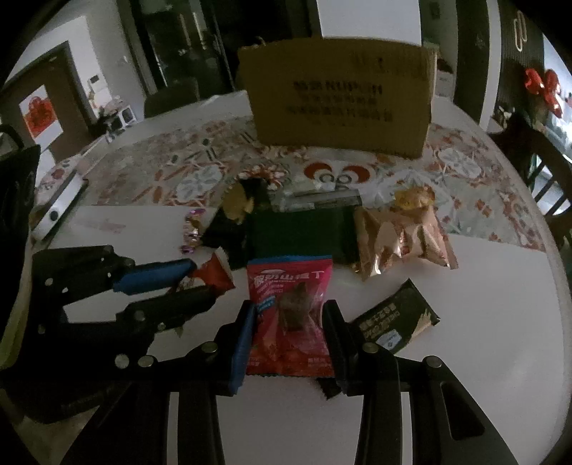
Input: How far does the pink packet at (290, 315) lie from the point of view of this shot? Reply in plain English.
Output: The depth of the pink packet at (290, 315) is 106mm.
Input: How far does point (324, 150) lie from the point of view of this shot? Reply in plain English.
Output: The depth of point (324, 150) is 271mm.
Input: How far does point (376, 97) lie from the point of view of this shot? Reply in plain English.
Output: The depth of point (376, 97) is 190mm.
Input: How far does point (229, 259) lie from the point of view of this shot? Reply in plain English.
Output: The depth of point (229, 259) is 180mm.
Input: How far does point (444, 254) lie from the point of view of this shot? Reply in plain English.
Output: The depth of point (444, 254) is 128mm.
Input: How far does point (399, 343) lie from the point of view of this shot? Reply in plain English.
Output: The depth of point (399, 343) is 115mm.
